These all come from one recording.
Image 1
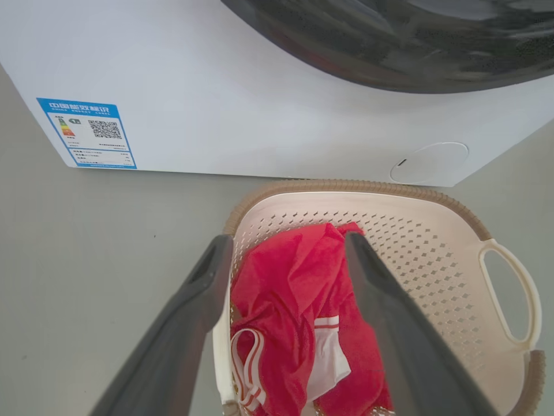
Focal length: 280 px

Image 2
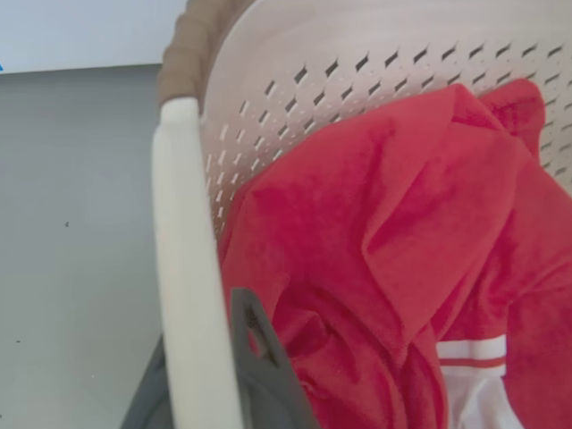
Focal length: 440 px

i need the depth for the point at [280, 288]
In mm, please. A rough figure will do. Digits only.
155
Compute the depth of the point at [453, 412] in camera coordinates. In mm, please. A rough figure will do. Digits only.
160
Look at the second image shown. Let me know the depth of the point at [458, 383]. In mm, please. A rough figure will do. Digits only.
162
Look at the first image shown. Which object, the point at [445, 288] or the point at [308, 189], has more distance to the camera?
point at [445, 288]
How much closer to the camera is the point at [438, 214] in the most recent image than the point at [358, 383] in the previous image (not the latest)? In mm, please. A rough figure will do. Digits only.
98
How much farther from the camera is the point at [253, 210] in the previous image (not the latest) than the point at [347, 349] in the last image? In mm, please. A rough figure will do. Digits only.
133
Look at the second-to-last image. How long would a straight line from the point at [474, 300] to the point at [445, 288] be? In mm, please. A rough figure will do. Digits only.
39
